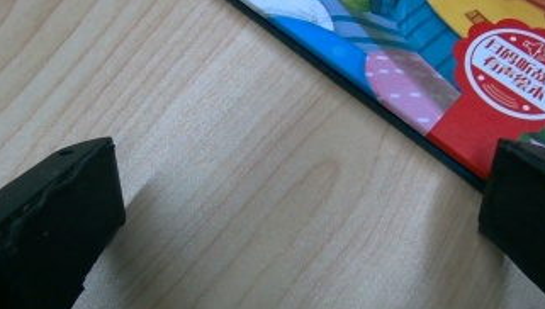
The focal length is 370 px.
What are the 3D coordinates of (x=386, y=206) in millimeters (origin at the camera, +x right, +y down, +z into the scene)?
(30, 14, 97)

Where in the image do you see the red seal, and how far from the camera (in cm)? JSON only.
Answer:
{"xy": [520, 78], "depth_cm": 11.1}

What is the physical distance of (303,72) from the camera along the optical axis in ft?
0.37

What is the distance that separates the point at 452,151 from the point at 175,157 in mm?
77

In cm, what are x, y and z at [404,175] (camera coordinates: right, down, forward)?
(3.6, 0.6, 10.1)

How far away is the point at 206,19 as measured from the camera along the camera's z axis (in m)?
0.12

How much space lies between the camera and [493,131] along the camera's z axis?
0.340 ft

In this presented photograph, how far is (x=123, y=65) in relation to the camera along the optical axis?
11.5 centimetres

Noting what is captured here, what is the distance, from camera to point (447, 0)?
4.84 inches

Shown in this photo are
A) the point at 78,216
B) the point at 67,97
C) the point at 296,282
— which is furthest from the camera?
the point at 67,97

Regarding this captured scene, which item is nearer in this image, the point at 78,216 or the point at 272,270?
the point at 78,216

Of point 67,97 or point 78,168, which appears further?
point 67,97

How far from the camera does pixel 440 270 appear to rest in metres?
0.09

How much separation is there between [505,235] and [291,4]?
0.09 m

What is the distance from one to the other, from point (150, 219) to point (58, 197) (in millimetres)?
34

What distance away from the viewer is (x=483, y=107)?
10.7 centimetres

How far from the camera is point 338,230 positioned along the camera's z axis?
0.10 meters
